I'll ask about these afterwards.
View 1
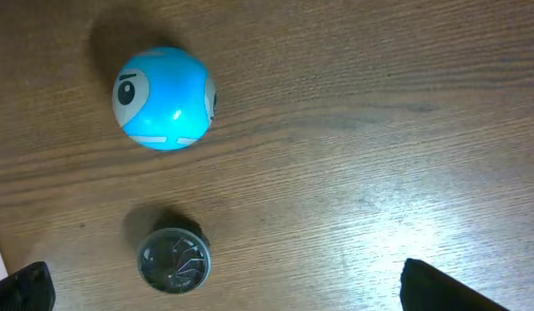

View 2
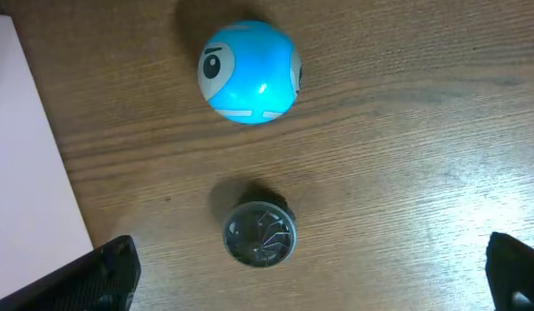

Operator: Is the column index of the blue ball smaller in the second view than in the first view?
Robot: no
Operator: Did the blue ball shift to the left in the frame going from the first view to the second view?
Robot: no
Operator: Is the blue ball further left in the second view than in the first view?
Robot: no
